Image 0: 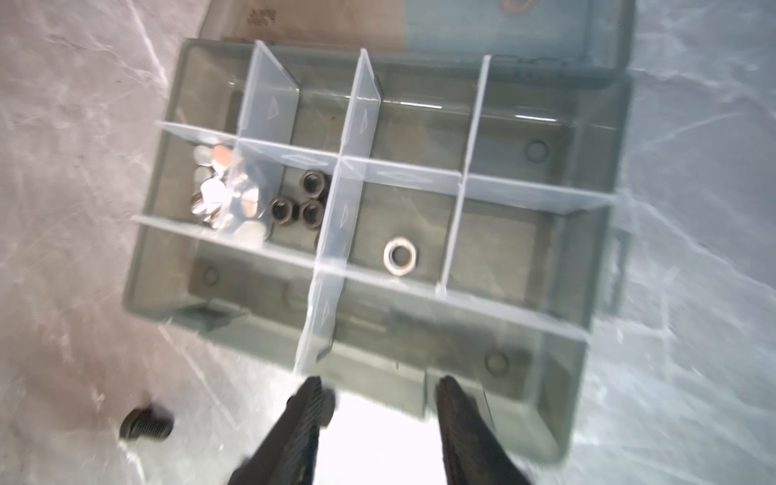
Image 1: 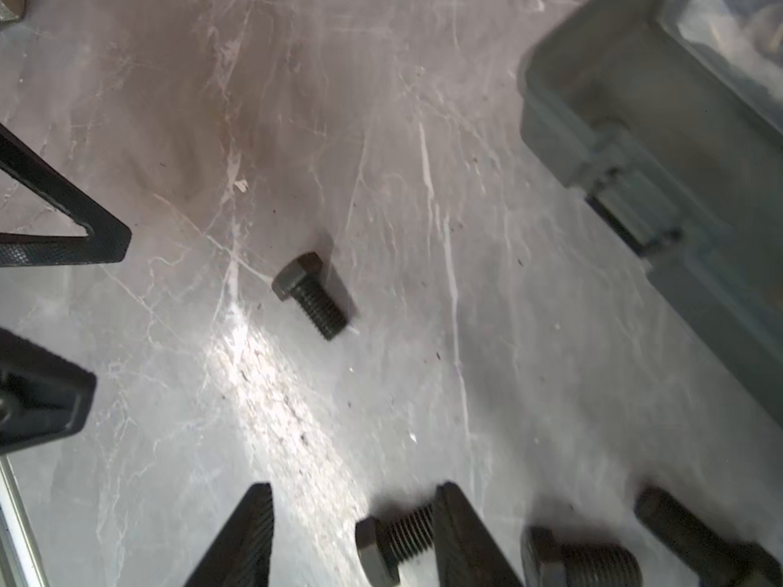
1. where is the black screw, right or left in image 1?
Right
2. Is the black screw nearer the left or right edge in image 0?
Left
